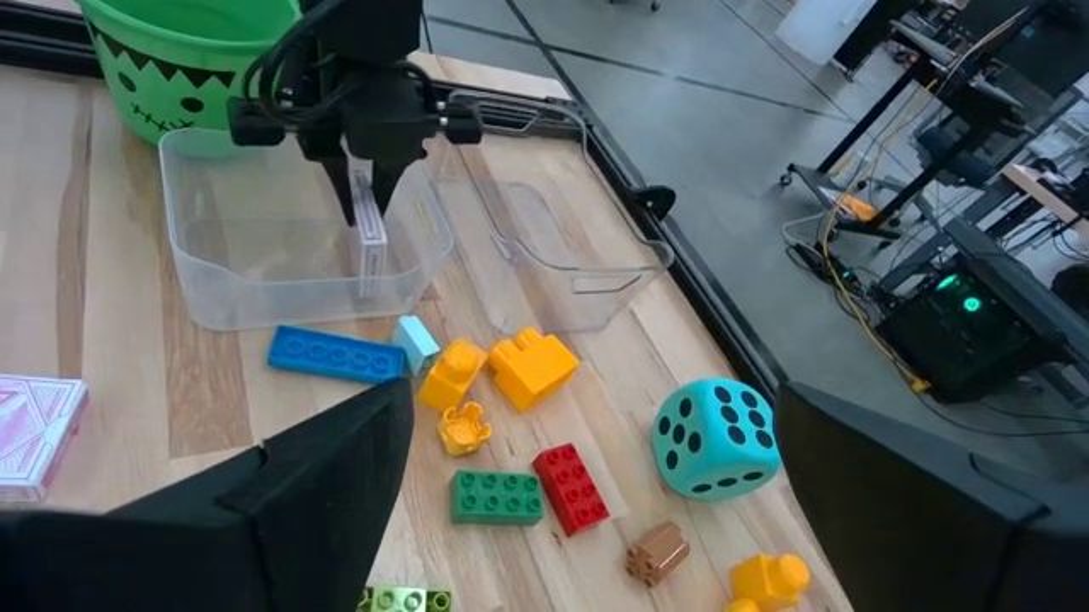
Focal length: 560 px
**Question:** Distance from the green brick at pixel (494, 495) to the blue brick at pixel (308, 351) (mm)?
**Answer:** Approx. 176 mm.

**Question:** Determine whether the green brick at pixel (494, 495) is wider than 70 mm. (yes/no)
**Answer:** No.

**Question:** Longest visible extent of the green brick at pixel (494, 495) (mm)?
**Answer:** Approx. 65 mm.

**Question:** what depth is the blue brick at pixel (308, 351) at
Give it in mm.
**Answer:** Approx. 416 mm.

